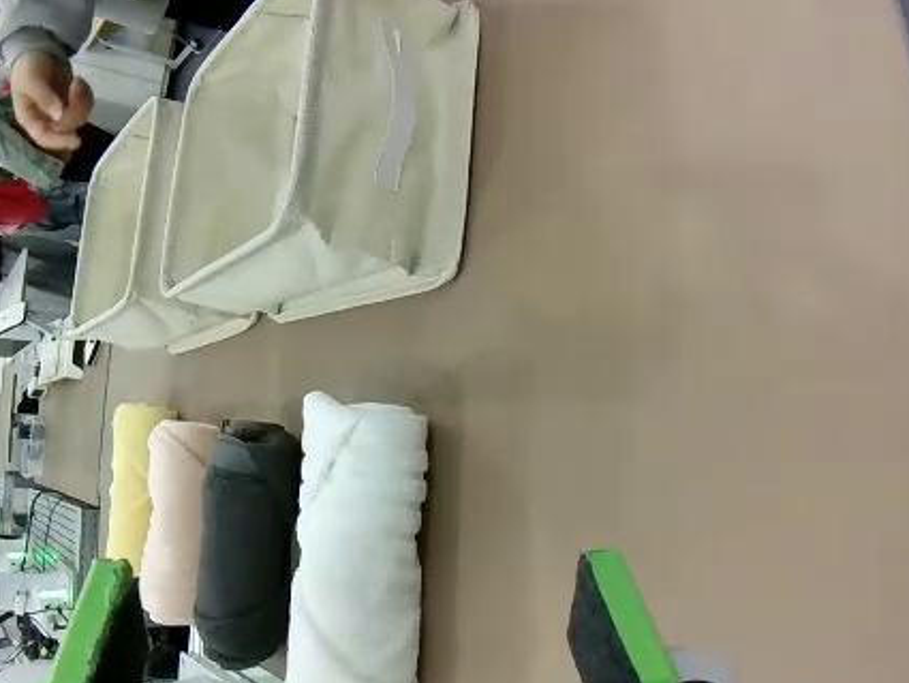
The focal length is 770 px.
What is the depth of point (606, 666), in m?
0.122
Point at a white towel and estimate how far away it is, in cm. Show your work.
Position in the image: (358, 579)
Opposite edges: (299, 560), (417, 565)
Size in pixels = √((417 - 299)² + (565 - 560)²) = 118 px
Real size ≈ 7.4 cm
Depth = focal length · real size / size in pixels = 770 · 7.4 / 118 = 48.3 cm
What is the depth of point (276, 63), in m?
0.649
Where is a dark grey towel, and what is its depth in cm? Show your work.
Position in the image: (253, 472)
Opposite edges: (238, 669), (256, 421)
Size in pixels = √((256 - 238)² + (669 - 421)²) = 249 px
Real size ≈ 21.2 cm
Depth = focal length · real size / size in pixels = 770 · 21.2 / 249 = 65.6 cm
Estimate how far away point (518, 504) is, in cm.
43.8
